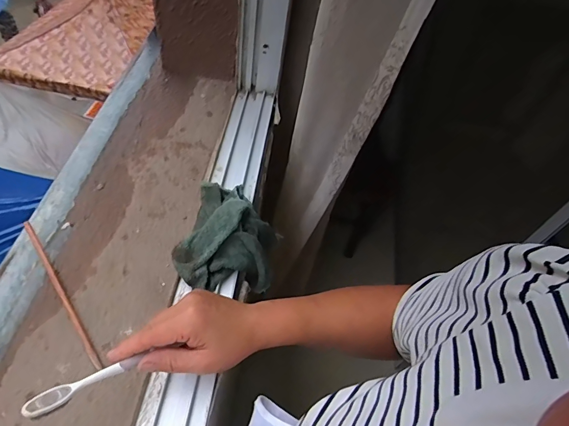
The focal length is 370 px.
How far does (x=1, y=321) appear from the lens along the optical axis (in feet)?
1.318

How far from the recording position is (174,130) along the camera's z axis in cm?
59.6

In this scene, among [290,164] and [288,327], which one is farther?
[290,164]

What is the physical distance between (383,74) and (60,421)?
53.8 centimetres

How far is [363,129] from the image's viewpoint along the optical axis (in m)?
0.590

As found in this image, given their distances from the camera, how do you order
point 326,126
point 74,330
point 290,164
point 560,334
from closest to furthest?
point 560,334
point 74,330
point 326,126
point 290,164

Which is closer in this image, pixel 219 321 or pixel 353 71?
pixel 219 321

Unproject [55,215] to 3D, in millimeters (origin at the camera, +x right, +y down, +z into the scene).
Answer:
(-296, 4, 483)

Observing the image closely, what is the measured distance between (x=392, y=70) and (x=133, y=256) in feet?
1.343

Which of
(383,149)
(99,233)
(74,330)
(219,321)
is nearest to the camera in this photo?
(219,321)

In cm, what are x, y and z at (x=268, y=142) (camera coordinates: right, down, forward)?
(-2.6, -11.5, 61.2)

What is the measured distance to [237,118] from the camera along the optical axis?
2.040 feet

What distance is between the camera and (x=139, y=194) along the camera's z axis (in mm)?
515

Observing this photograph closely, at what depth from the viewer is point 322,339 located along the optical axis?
38.5cm

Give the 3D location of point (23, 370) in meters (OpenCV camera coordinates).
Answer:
(-0.261, 0.157, 0.373)

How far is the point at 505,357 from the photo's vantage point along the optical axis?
0.216 metres

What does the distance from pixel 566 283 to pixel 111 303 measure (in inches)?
16.44

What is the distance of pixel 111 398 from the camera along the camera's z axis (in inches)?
14.35

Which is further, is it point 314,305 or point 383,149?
point 383,149

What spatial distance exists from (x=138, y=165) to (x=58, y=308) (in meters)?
0.224

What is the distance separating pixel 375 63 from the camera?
1.655 feet

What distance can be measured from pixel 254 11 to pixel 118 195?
0.333 m

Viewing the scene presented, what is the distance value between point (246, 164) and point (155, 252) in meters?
0.184
